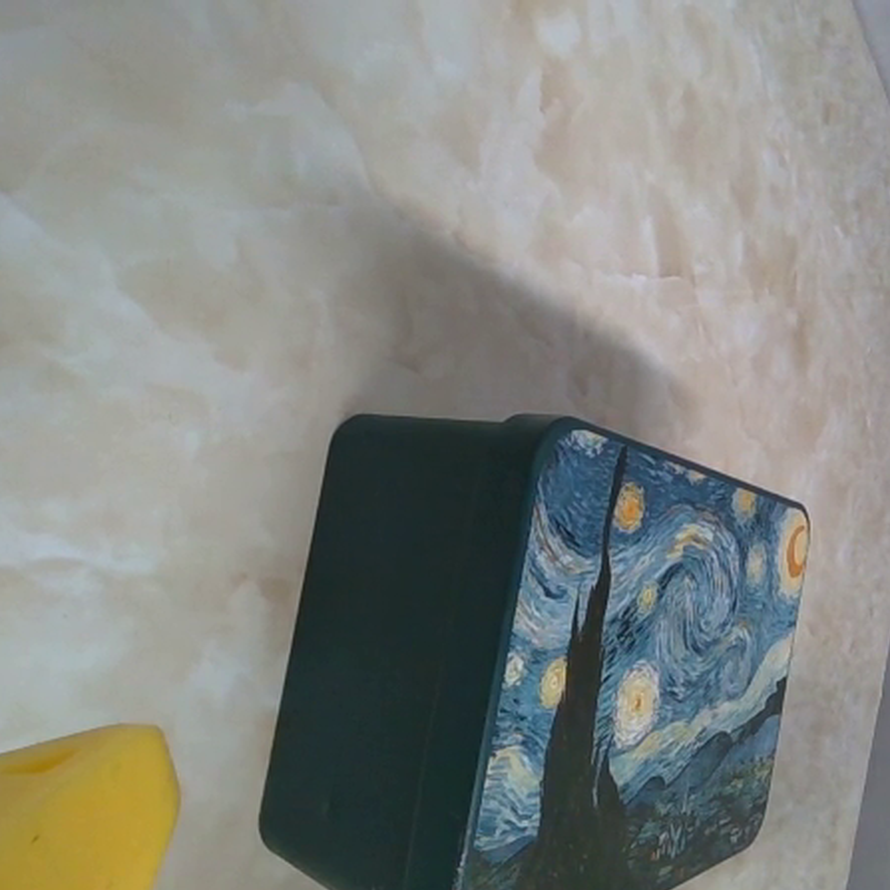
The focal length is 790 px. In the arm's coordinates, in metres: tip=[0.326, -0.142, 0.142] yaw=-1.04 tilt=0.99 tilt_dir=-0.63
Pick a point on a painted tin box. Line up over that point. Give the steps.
Painted tin box: pixel (528, 725)
Going straight down, the gripper lands at: (82, 600)
Offset right in the image ~ 0.060 m
Offset up in the image ~ -0.028 m
Image right, in the arm's axes = (cos(yaw), sin(yaw)) = (cos(-1.04), sin(-1.04)) = (0.506, -0.862)
Image up, in the arm's axes = (-sin(yaw), cos(yaw)) = (0.862, 0.506)
Move = offset right * image right + offset up * image up = 0.060 * (0.506, -0.862) + (-0.028) * (0.862, 0.506) = (0.006, -0.066) m
Target = tip + move = (0.326, -0.142) + (0.006, -0.066) = (0.332, -0.208) m
Distance to move = sqrt(0.006**2 + (-0.066)**2) = 0.066 m
Lined up already (within 0.02 m)? 0.066 >= 0.02, so no
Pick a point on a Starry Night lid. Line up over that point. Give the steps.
Starry Night lid: pixel (644, 675)
Going straight down, the gripper lands at: (82, 600)
Offset right in the image ~ 0.108 m
Offset up in the image ~ -0.031 m
Image right, in the arm's axes = (cos(yaw), sin(yaw)) = (cos(-1.04), sin(-1.04)) = (0.506, -0.862)
Image up, in the arm's axes = (-sin(yaw), cos(yaw)) = (0.862, 0.506)
Move = offset right * image right + offset up * image up = 0.108 * (0.506, -0.862) + (-0.031) * (0.862, 0.506) = (0.028, -0.109) m
Target = tip + move = (0.326, -0.142) + (0.028, -0.109) = (0.354, -0.251) m
Distance to move = sqrt(0.028**2 + (-0.109)**2) = 0.113 m
Lined up already (within 0.02 m)? 0.113 >= 0.02, so no
